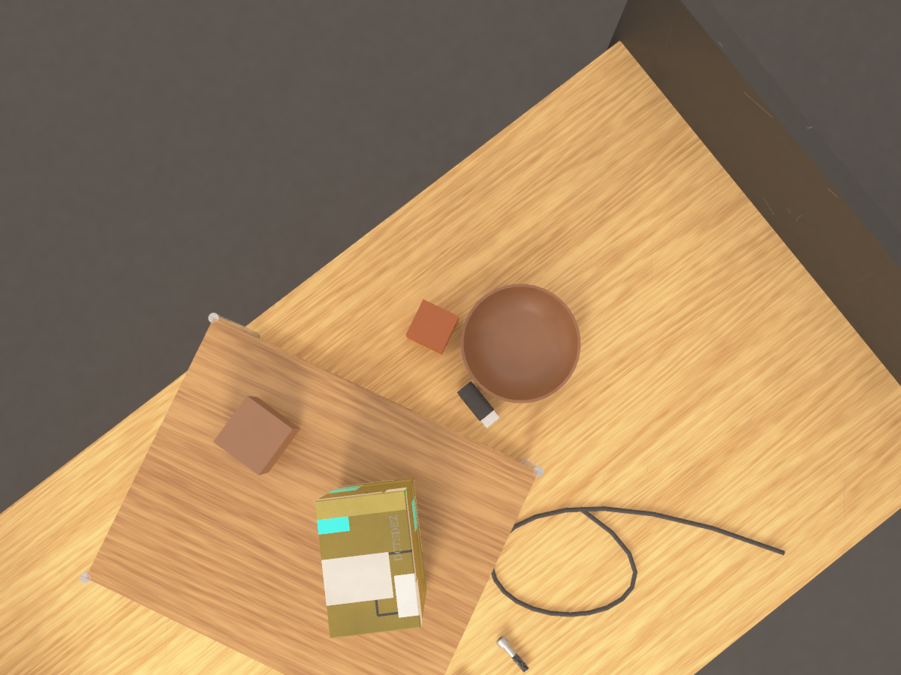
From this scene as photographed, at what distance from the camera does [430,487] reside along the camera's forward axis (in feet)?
2.920

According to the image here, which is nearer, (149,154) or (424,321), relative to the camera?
(424,321)

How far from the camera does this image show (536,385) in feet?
3.538

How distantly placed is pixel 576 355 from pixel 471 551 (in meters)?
0.266

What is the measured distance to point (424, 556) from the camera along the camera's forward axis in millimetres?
885

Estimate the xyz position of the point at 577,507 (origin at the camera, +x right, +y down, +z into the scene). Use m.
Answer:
(0.131, 0.175, 1.079)

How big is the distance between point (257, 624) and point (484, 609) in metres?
0.278

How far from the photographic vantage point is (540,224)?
110.5 centimetres

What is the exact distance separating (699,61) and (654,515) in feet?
1.489

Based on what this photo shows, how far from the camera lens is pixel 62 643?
3.512 feet

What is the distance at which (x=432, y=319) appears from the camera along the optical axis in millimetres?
1056

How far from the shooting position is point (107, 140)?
1783 millimetres

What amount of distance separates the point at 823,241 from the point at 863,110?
89.2cm

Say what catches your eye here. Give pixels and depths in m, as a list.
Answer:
- cube (257,435): 0.848 m
- block (432,326): 1.056 m

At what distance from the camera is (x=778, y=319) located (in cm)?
109.6

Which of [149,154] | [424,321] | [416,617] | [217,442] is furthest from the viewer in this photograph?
[149,154]

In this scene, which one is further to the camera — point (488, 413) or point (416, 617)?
point (488, 413)

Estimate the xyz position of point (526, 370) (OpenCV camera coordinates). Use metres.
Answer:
(0.079, 0.034, 1.088)
